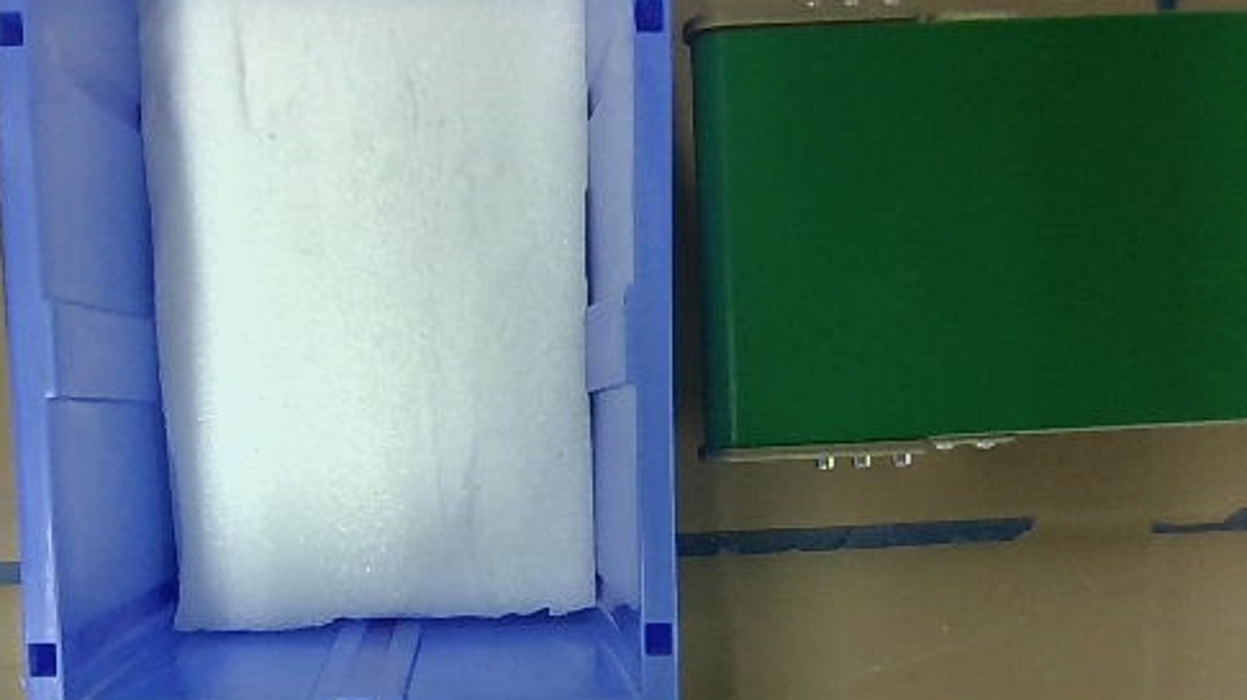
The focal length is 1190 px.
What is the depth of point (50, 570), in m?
0.37
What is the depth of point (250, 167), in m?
0.46
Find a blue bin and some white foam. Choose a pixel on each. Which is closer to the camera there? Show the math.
Blue bin: at (116, 680), depth: about 40.5 cm
White foam: at (368, 124), depth: about 46.2 cm
Compare the depths: 40.5 < 46.2
Closer to the camera: blue bin
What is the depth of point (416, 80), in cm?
46.1
